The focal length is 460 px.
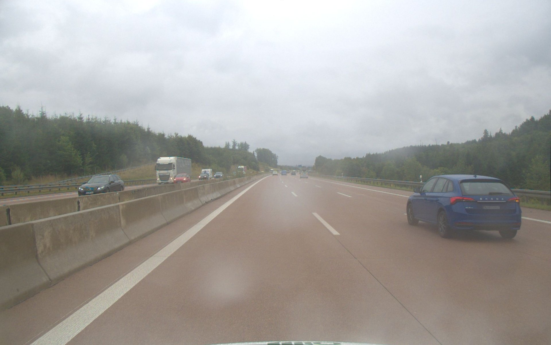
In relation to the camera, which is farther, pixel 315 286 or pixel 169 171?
pixel 169 171

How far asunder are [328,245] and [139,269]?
4.11 meters

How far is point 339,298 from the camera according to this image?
18.4ft

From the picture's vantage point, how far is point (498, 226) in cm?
907

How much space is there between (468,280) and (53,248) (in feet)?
19.3

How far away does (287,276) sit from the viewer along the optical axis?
675 centimetres

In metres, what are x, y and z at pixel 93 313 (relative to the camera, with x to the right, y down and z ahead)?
(-1.98, 1.46, 4.93)

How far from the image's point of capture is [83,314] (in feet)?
16.1

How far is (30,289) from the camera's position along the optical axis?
18.3 ft

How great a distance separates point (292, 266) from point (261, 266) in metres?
0.51

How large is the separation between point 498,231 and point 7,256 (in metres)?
8.32

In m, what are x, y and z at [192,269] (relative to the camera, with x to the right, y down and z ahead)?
(-1.34, 1.47, 7.14)

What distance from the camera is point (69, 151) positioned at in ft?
261

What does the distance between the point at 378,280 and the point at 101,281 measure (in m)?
3.86

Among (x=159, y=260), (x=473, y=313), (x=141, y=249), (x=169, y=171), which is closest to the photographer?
(x=473, y=313)

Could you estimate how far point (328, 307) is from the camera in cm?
529

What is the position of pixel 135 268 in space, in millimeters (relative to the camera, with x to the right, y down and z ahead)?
(-2241, 1453, 7204)

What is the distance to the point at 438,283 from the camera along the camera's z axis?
20.9 ft

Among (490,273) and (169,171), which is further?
(169,171)

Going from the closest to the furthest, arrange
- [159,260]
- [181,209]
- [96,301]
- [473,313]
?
[473,313] → [96,301] → [159,260] → [181,209]

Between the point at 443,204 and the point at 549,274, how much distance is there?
4291 millimetres

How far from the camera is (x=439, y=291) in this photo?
599 cm
